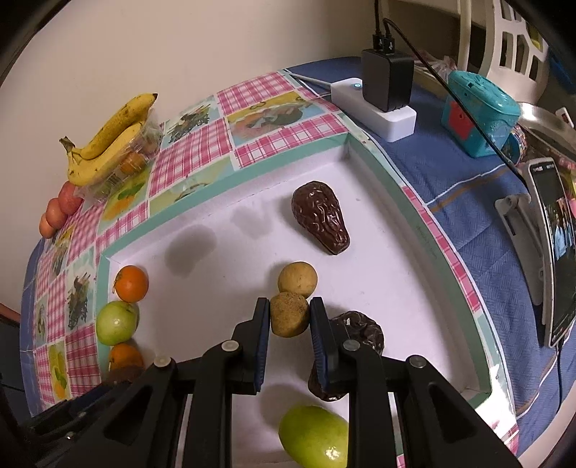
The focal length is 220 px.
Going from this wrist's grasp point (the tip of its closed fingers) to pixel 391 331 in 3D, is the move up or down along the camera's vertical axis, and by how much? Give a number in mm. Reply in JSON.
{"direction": "down", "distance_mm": 20}

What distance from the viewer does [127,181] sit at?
29.0cm

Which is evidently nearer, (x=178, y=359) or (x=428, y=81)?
(x=178, y=359)

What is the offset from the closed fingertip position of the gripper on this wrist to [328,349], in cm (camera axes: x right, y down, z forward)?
(1.5, 0.2, -5.2)

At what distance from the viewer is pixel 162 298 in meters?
0.177

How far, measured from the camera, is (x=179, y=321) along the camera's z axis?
0.165 meters

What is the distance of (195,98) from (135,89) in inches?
5.31

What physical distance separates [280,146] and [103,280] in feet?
0.811

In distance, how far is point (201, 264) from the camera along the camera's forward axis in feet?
0.599

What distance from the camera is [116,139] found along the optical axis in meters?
0.243

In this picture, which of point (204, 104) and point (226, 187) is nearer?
point (226, 187)

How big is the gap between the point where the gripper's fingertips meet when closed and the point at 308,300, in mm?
24

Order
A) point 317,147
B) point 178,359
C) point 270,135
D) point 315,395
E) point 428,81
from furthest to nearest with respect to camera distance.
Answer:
point 428,81, point 270,135, point 317,147, point 178,359, point 315,395

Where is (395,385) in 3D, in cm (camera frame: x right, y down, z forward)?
(4.1, 5.2, 6.4)

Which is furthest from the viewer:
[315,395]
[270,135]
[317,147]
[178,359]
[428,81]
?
[428,81]

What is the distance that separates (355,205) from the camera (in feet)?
0.569

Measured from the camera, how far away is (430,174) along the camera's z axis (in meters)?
0.172

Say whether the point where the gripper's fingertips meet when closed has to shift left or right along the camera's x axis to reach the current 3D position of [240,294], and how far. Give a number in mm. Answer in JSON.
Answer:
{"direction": "left", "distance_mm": 36}

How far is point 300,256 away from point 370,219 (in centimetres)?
6.4

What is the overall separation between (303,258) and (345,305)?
0.046m

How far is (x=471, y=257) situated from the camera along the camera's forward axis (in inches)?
5.26

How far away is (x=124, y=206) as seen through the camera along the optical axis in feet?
0.824

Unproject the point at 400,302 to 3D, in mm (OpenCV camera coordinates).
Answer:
(78, 38, 134)

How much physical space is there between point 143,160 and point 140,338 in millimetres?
271

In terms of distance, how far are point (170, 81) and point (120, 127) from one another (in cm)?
14.4

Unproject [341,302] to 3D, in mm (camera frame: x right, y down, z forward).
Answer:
(37, 38, 144)

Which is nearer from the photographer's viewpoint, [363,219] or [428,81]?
[363,219]
